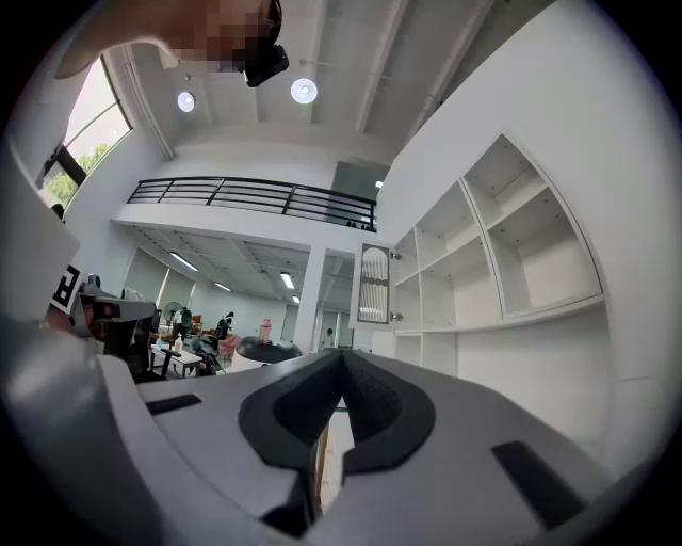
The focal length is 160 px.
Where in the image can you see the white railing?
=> Not found.
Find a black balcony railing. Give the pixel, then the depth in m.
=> column 257, row 198, 2.63 m
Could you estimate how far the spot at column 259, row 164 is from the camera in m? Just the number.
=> 3.16
